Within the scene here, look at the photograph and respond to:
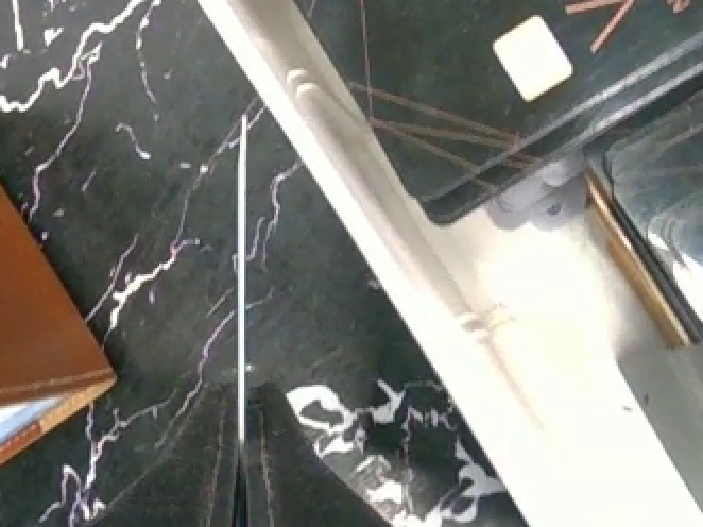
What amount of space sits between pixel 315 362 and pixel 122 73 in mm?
94

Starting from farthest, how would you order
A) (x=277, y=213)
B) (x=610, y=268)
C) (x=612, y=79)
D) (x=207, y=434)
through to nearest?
1. (x=277, y=213)
2. (x=610, y=268)
3. (x=612, y=79)
4. (x=207, y=434)

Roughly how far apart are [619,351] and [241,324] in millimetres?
91

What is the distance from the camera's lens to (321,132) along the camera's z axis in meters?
0.154

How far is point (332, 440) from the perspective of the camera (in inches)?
9.04

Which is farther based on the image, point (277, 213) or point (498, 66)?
point (277, 213)

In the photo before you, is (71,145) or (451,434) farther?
(71,145)

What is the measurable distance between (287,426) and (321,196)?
4.67 inches

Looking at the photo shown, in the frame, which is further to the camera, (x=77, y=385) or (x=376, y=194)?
(x=77, y=385)

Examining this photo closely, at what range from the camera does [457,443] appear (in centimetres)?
22.2

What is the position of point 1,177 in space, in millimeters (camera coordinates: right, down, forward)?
(-100, -25, 254)

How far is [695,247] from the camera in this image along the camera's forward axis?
0.506ft

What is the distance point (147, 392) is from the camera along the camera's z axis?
24.2 centimetres

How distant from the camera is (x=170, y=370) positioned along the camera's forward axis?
0.240m

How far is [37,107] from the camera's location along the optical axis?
252 mm

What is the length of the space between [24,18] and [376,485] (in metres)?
0.161

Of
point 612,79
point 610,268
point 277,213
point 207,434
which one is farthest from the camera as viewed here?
point 277,213

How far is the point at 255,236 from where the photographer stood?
0.236m

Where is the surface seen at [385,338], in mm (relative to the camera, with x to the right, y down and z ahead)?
(8, 19, 228)

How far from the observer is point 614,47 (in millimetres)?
146

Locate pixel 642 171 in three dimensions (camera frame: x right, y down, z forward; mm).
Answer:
(48, -15, 158)

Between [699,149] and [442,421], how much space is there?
94 millimetres

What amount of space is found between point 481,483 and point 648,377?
0.045 meters
